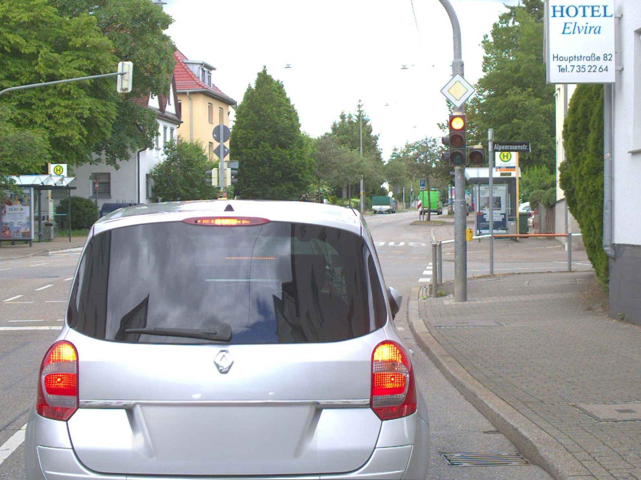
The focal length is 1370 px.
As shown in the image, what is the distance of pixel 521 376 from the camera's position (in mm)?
12115

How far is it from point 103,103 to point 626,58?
4930 centimetres

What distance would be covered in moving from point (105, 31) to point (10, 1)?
4666 mm

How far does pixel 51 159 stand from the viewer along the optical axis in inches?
2416

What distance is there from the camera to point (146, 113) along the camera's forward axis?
6995 centimetres

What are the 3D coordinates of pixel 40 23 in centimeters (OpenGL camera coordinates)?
(-1336, 1026, -6521)

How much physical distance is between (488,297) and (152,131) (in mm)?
55353

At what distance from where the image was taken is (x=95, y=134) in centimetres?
6344

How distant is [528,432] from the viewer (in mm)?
9100

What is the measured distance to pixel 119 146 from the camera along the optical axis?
227 ft

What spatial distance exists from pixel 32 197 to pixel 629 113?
130 ft

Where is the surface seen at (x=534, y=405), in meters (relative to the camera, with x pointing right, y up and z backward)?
(1.58, -1.21, -10.16)

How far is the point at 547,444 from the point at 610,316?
32.0 ft

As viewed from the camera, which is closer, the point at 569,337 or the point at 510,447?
the point at 510,447

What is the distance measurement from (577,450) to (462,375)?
3938 mm

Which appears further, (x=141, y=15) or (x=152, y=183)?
(x=152, y=183)

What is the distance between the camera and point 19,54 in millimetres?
66366

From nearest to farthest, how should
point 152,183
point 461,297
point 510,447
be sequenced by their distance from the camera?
point 510,447
point 461,297
point 152,183

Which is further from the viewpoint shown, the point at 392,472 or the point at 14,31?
the point at 14,31

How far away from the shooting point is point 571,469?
794 centimetres

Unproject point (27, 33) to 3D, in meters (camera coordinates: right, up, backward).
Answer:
(-13.56, 9.52, -63.10)

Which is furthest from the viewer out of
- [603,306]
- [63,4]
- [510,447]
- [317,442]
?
[63,4]

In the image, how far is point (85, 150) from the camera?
64403mm
